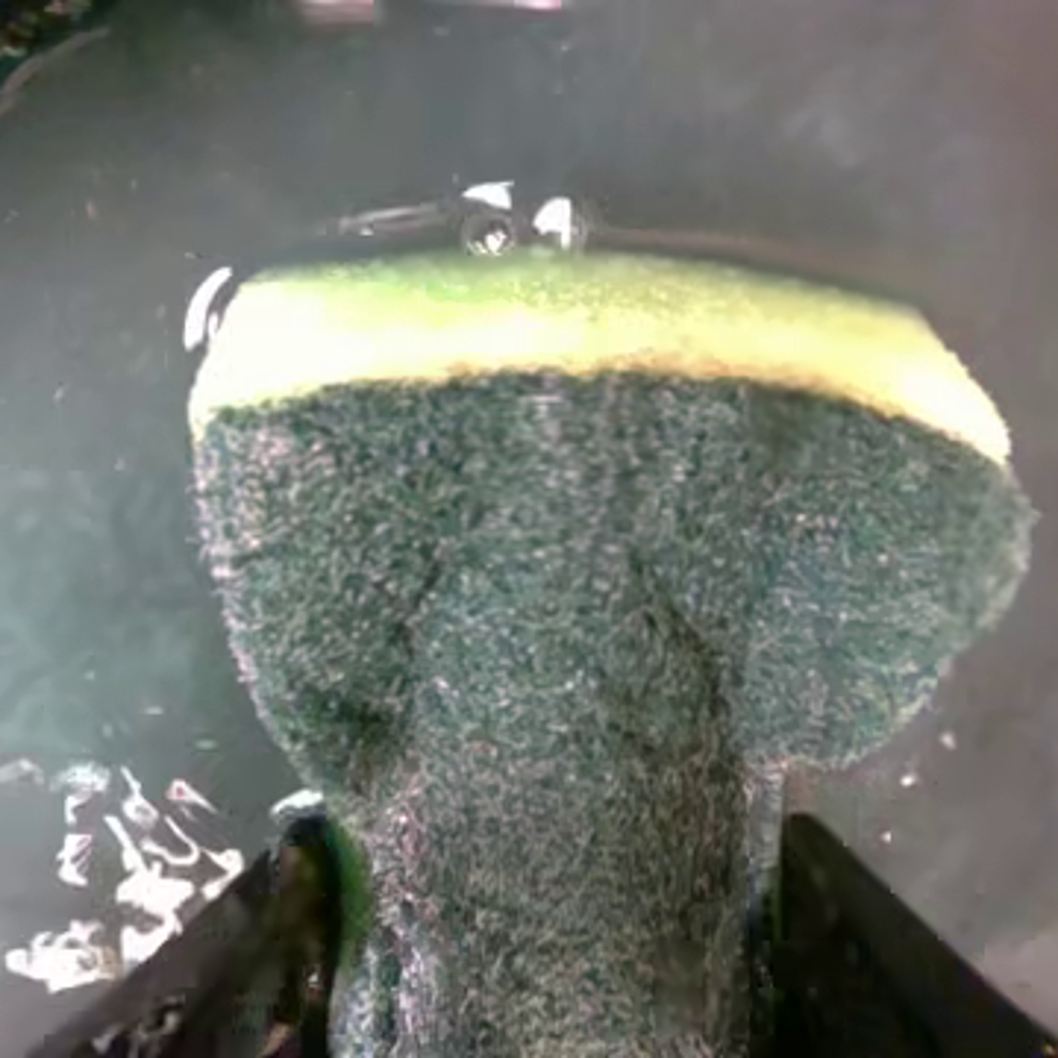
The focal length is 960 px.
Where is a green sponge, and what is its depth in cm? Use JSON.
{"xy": [615, 515], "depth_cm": 6.8}
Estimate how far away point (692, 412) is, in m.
0.066
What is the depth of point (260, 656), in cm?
7.4
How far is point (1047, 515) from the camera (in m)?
0.094
